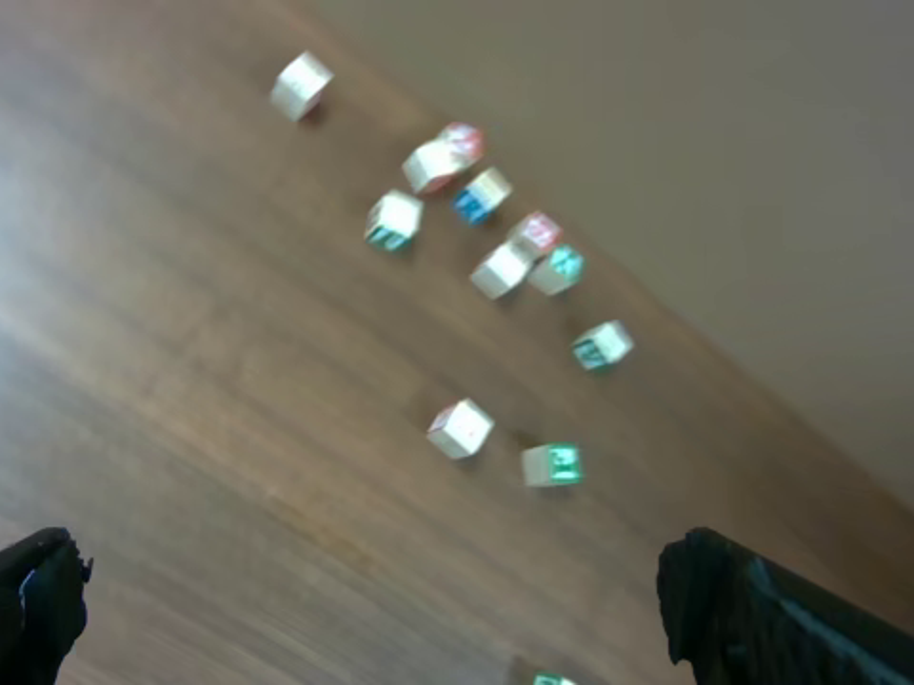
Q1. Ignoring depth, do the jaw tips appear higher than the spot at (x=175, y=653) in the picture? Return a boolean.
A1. True

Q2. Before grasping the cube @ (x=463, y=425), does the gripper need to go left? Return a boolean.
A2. False

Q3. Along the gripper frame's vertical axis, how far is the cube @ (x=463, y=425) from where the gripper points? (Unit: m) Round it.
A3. 0.18 down

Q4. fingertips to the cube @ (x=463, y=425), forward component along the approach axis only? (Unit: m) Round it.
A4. 0.32

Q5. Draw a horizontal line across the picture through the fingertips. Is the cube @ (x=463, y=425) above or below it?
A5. Above

